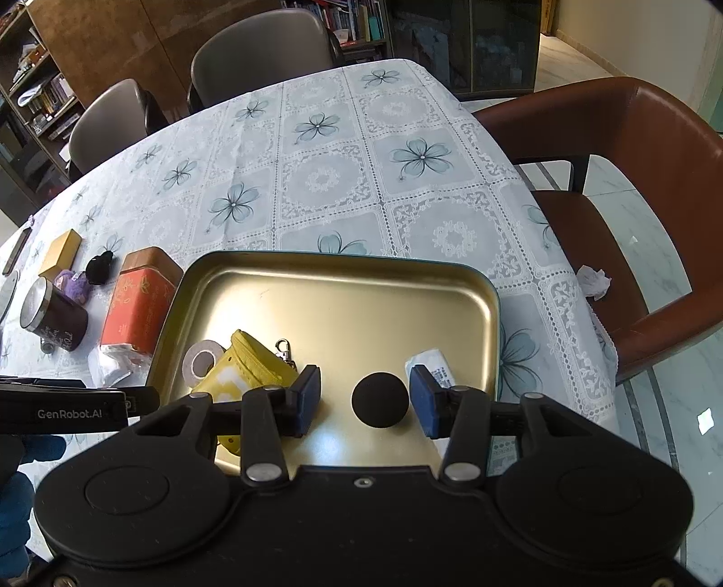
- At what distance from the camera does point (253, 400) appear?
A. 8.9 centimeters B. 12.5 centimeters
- A
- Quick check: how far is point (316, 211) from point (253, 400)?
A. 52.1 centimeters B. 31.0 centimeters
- B
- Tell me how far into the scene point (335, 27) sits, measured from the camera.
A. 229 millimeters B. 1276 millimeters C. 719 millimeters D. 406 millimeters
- B
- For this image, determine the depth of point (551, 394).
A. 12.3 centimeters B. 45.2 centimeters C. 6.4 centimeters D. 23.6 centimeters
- D
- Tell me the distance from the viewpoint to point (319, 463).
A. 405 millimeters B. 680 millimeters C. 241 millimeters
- C
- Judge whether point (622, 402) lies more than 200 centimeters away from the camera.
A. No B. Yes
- A
